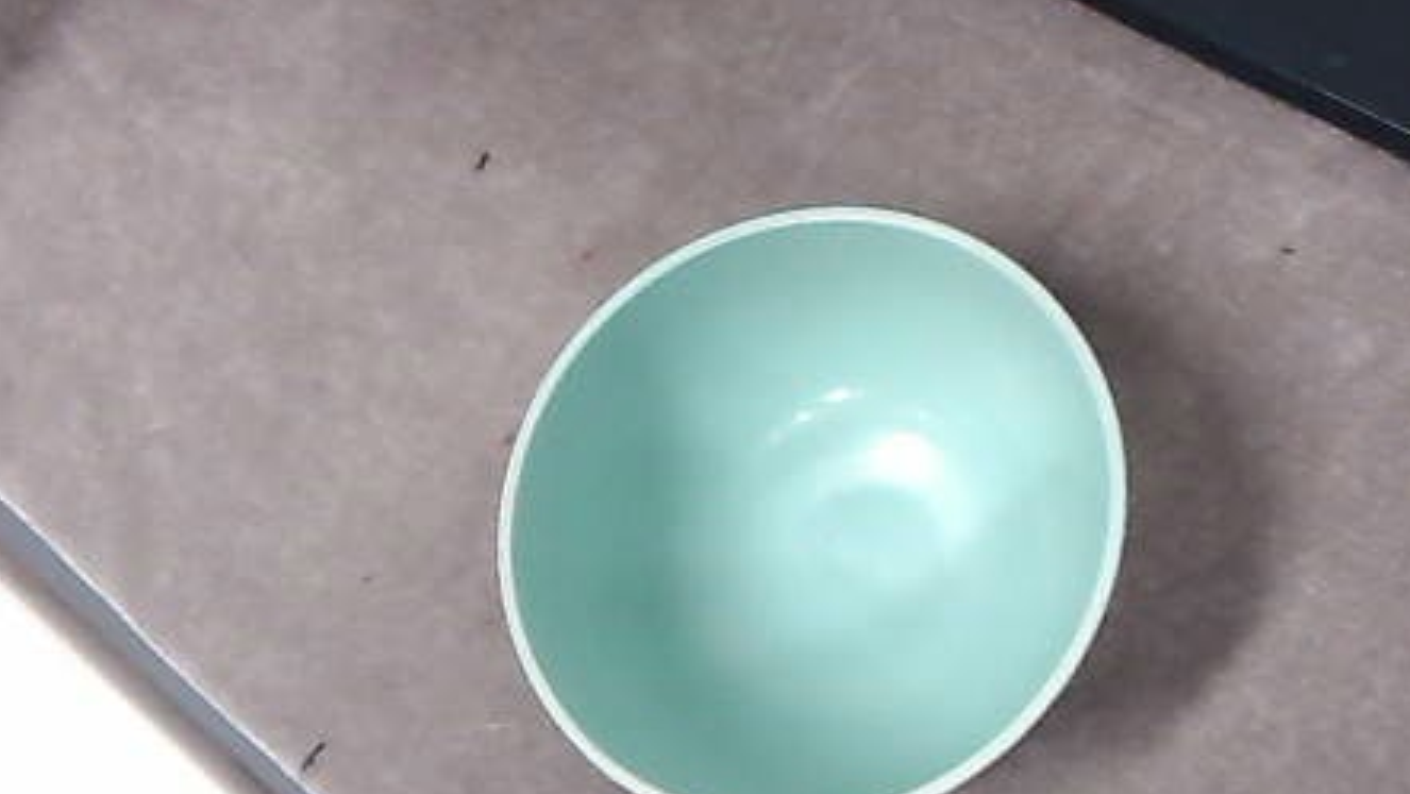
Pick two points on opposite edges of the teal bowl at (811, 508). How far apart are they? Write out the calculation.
True size ≈ 12.4 cm
Edges: (502, 521), (1121, 521)
Apparent size = 1121 - 502 = 619 px
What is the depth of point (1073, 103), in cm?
32.5
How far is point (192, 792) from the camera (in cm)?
36.3
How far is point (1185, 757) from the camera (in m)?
0.287
